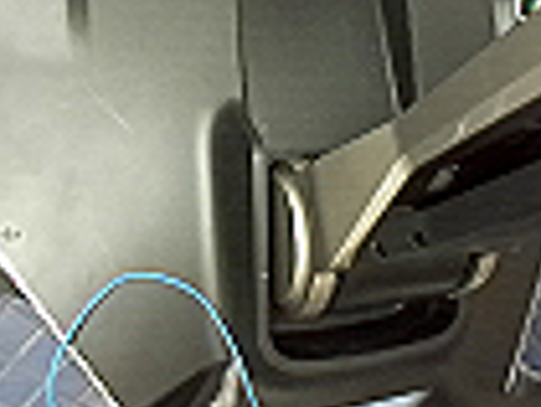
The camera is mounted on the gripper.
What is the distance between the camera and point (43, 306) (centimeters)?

34

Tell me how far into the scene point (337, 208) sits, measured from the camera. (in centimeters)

30

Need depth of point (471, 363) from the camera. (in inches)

18

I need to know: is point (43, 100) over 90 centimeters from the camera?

No

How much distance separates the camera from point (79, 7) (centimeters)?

37

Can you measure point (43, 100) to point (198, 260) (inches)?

7

